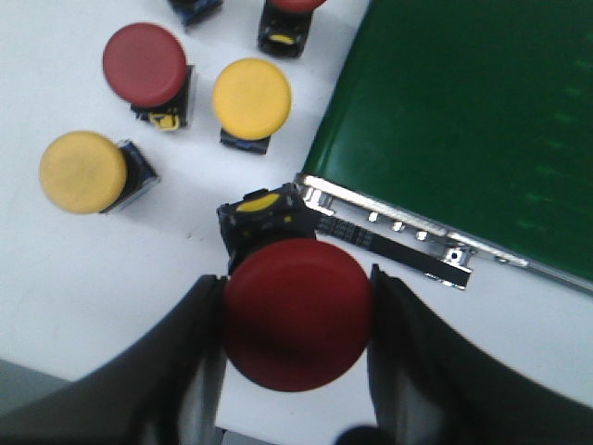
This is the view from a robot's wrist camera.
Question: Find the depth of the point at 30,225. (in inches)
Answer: 11 in

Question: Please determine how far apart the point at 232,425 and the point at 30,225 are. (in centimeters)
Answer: 18 cm

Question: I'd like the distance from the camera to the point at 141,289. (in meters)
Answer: 0.29 m

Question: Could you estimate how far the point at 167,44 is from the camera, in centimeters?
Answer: 21 cm

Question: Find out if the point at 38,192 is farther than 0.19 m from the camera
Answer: yep

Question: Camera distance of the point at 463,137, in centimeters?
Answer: 23 cm

